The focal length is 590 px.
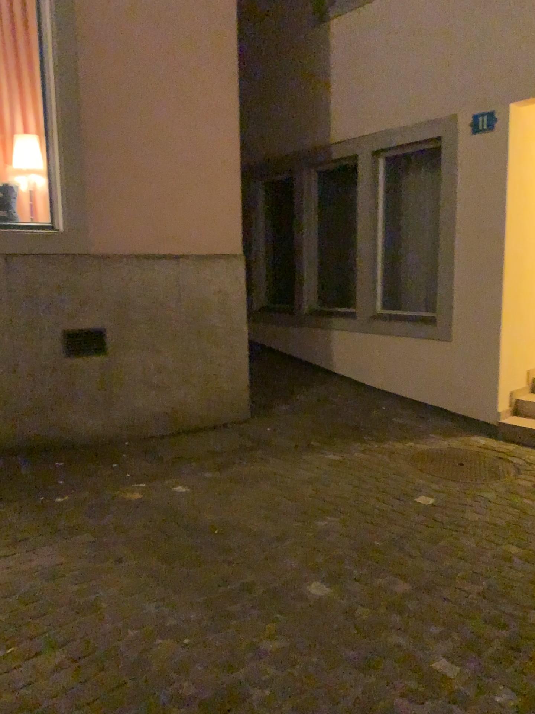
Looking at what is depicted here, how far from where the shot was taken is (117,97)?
427cm

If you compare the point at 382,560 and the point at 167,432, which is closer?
the point at 382,560

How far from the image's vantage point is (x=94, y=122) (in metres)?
4.22

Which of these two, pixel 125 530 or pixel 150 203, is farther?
pixel 150 203

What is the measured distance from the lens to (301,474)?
3.81 meters

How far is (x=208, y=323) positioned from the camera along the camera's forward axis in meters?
4.85

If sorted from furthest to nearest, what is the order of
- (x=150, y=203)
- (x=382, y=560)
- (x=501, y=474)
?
(x=150, y=203), (x=501, y=474), (x=382, y=560)

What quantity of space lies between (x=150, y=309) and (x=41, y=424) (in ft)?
3.77

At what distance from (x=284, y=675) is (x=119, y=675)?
547 millimetres

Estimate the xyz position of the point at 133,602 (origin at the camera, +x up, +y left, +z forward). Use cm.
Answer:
(-100, 52, 234)

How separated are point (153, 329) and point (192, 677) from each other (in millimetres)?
2975

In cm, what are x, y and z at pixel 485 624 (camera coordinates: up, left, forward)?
(-107, -85, 231)

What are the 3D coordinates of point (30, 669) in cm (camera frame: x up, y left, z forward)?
(-106, 78, 197)

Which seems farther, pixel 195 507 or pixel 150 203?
pixel 150 203

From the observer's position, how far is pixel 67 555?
8.75ft

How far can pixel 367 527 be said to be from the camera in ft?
10.1

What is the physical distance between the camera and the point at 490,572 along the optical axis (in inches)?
106

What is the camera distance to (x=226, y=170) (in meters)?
4.85

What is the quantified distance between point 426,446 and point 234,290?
1.98m

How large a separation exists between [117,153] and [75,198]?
460 mm

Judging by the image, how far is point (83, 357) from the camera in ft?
14.2

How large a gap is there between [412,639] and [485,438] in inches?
109

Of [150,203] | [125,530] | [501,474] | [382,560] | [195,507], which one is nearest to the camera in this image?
[382,560]
